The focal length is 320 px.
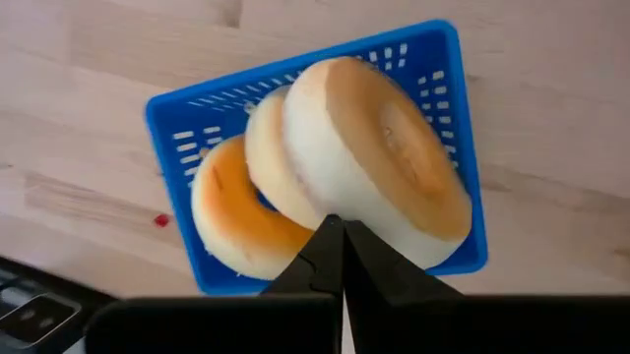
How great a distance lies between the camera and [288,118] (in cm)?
11.8

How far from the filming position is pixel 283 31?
19.9cm

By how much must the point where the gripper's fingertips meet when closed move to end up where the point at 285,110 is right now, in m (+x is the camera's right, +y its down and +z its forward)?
(-0.021, -0.043, 0.011)

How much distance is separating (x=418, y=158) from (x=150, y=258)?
234 millimetres

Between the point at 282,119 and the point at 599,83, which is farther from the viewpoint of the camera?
the point at 599,83

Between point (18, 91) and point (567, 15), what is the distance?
1.234 ft

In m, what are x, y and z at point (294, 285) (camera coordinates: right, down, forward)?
(-0.003, 0.021, 0.061)

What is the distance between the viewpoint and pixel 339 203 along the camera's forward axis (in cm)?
10.6

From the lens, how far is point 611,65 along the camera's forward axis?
0.169 m

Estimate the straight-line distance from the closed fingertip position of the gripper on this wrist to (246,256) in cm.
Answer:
6.0

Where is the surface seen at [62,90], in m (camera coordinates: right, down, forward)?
(-0.191, -0.065, 0.241)

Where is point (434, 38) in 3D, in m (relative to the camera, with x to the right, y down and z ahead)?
(0.049, -0.055, 0.128)

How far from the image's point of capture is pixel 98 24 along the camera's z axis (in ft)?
0.730

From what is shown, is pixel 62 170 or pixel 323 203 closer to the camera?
pixel 323 203

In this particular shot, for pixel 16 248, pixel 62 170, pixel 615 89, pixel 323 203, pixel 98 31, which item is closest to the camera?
pixel 323 203

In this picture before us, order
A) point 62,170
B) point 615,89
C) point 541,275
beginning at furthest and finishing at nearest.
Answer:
point 62,170, point 541,275, point 615,89

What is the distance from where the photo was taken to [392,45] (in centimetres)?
13.3

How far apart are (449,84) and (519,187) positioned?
99 mm

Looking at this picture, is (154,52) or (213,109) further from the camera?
(154,52)

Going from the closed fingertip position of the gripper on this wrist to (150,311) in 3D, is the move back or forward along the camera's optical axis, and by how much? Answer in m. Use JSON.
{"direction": "back", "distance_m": 0.075}

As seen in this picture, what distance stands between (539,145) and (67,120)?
329mm

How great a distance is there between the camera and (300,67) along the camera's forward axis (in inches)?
5.49

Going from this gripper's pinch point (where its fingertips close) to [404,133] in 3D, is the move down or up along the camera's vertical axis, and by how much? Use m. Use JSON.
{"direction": "up", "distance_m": 0.035}

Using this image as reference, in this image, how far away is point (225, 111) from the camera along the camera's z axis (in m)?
0.192

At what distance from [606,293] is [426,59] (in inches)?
7.63

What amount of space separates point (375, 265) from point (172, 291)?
24.5cm

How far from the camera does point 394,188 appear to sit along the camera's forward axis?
107 millimetres
